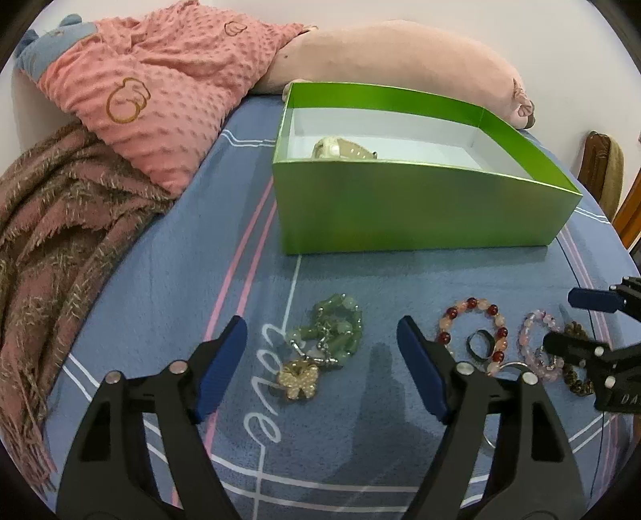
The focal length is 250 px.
How distant is the surface at [377, 186] from the surface at [341, 222], in cm?
3.2 centimetres
How far away does the surface at [269, 268] sit from the point where this was shot, in cm?
16.1 centimetres
Calculate the distance from the surface at [263, 52] to the surface at [308, 295]. In cm, please.
46.4 centimetres
How much is the distance from the surface at [269, 268] to the surface at [417, 255], in cm?
10.4 centimetres
If I'm looking through this camera, how far away is the surface at [417, 255], in cm?
16.9 centimetres
Which is nearest the camera out of the surface at [308, 295] and the surface at [377, 186]?
the surface at [377, 186]
Quick one: depth of the surface at [207, 315], in cm?
13.7 centimetres
